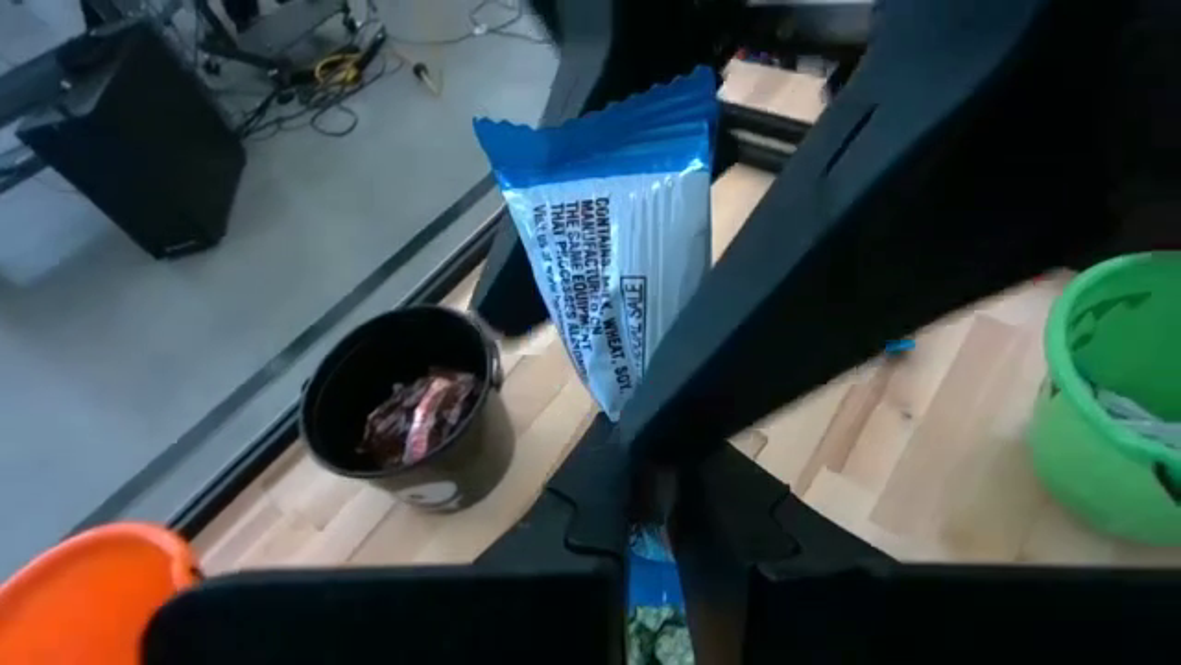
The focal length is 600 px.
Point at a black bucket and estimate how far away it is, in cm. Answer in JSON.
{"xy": [419, 338], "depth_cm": 49.3}
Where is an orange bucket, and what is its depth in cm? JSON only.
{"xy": [83, 597], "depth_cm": 39.4}
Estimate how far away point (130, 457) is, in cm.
168.9
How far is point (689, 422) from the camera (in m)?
0.08
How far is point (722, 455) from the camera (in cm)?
8.7
